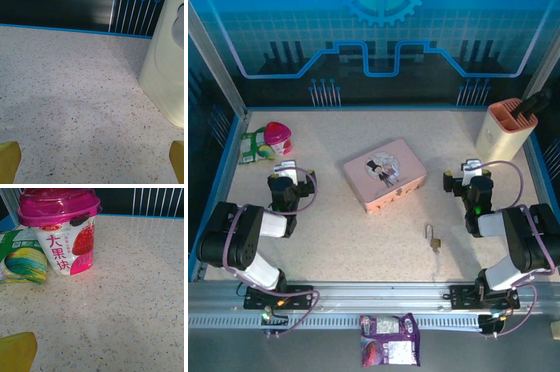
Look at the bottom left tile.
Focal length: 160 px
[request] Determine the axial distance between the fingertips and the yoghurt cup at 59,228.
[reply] Approximately 11.8cm.
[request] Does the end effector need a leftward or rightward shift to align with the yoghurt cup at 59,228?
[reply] Left.
